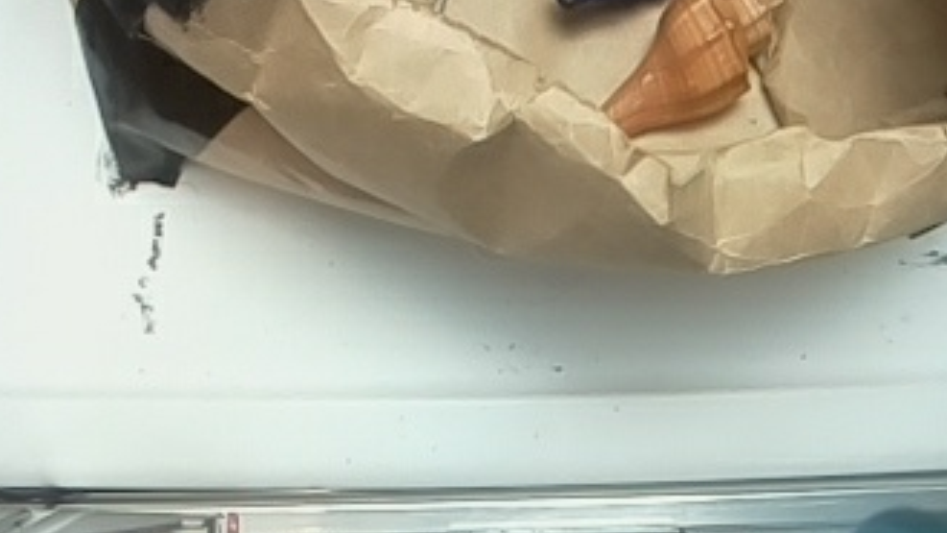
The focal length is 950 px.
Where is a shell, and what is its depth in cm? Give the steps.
Position in the image: (689, 79)
Edge pixels: (660, 31), (746, 84)
Apparent span = sqrt((746 - 660)^2 + (84 - 31)^2) = 101 px
Physical span ≈ 2.8 cm
Distance from the camera = focal length * physical span / apparent span = 950 * 2.8 / 101 = 26.3 cm
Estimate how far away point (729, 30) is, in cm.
25.8
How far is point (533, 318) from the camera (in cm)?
26.5
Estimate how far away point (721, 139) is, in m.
0.273
